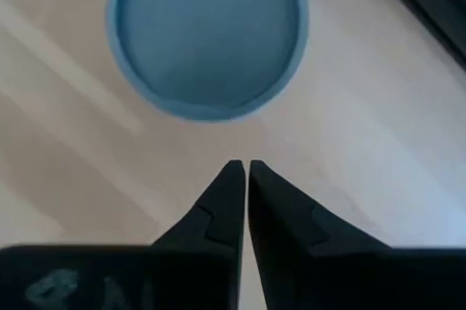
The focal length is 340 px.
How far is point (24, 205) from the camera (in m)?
0.220
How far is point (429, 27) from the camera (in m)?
0.183
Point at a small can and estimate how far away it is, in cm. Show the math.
Location: (209, 26)
Edge pixels: (109, 29), (308, 29)
Apparent size = 308 - 109 = 199 px
Actual size ≈ 6.6 cm
Depth = focal length * actual size / apparent size = 340 * 6.6 / 199 = 11.3 cm
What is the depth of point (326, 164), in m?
0.210
